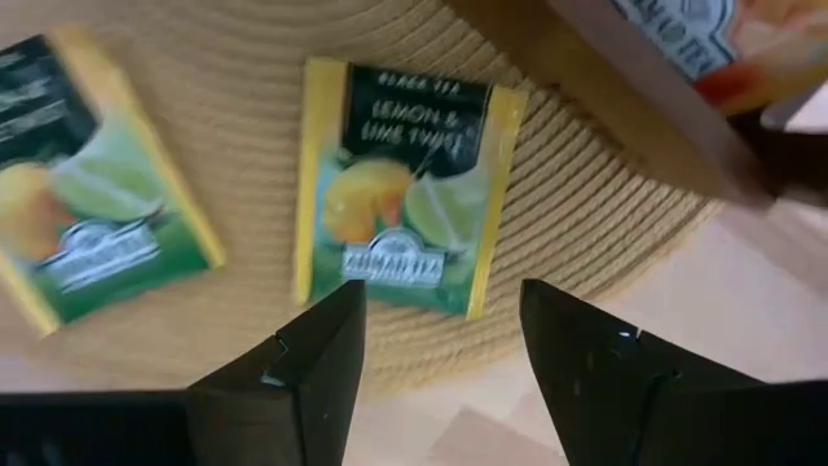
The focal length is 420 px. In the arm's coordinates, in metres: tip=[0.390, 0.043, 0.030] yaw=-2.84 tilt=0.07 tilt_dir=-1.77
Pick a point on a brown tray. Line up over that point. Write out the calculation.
Brown tray: at (621, 89)
Spot straight below the gripper: (440, 257)
Gap right in the image ≈ 0.039 m
Gap up in the image ≈ 0.053 m
Image right, in the arm's axes = (cos(yaw), sin(yaw)) = (cos(-2.84), sin(-2.84)) = (-0.955, -0.297)
Image up, in the arm's axes = (-sin(yaw), cos(yaw)) = (0.297, -0.955)
Move = gap right * image right + gap up * image up = 0.039 * (-0.955, -0.297) + 0.053 * (0.297, -0.955) = (-0.022, -0.062) m
Goal = tip + move = (0.390, 0.043) + (-0.022, -0.062) = (0.368, -0.019) m
Length of the move = sqrt((-0.022)^2 + (-0.062)^2) = 0.066 m
Lined up before moving (within 0.02 m)? 0.066 >= 0.02, so no
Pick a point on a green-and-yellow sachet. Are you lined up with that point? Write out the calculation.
Green-and-yellow sachet: at (404, 188)
Spot straight below the gripper: (440, 257)
Gap right in the image ≈ -0.012 m
Gap up in the image ≈ 0.024 m
Image right, in the arm's axes = (cos(yaw), sin(yaw)) = (cos(-2.84), sin(-2.84)) = (-0.955, -0.297)
Image up, in the arm's axes = (-sin(yaw), cos(yaw)) = (0.297, -0.955)
Move = gap right * image right + gap up * image up = -0.012 * (-0.955, -0.297) + 0.024 * (0.297, -0.955) = (0.019, -0.019) m
Goal = tip + move = (0.390, 0.043) + (0.019, -0.019) = (0.409, 0.024) m
Length of the move = sqrt(0.019^2 + (-0.019)^2) = 0.027 m
Lined up (within 0.02 m)? 0.027 >= 0.02, so no
